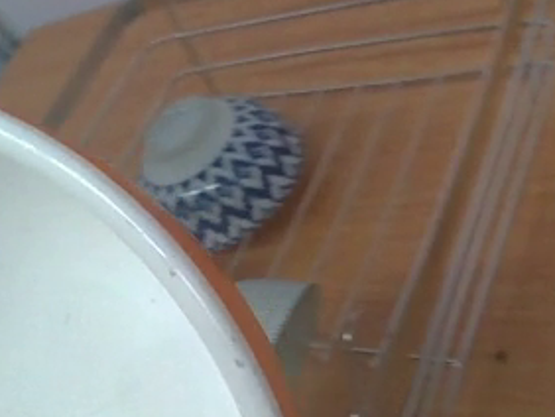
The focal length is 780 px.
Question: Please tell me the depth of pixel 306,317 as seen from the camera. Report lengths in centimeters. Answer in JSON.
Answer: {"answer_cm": 30.9}

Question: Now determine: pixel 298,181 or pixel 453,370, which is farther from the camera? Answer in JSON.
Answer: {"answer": "pixel 298,181"}

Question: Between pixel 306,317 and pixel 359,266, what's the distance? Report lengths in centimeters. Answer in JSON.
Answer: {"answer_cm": 13.9}

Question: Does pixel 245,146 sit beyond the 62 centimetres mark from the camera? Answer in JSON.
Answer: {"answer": false}

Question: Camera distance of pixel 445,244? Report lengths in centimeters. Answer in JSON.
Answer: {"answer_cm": 41.9}

